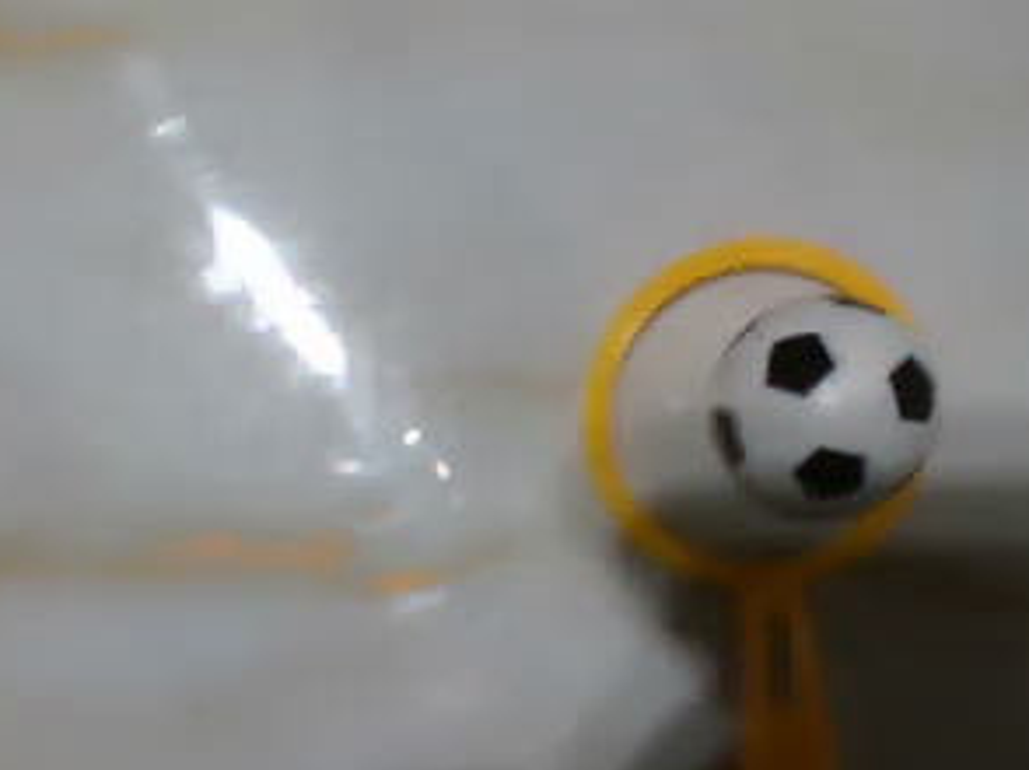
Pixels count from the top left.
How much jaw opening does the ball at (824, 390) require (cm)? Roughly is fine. roughly 3cm
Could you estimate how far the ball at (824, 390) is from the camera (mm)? 245mm, roughly.
